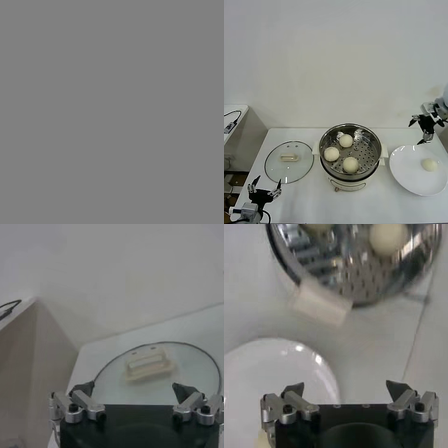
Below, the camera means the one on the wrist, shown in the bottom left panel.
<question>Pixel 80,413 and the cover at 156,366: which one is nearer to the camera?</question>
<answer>pixel 80,413</answer>
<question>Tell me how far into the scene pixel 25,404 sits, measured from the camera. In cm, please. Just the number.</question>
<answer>80.5</answer>
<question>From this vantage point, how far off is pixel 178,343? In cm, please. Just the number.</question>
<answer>50.4</answer>
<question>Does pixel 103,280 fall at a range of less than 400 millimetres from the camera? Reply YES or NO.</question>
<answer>NO.</answer>
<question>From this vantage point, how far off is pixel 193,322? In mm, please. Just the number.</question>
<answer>565</answer>
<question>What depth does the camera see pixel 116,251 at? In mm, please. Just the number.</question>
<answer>555</answer>
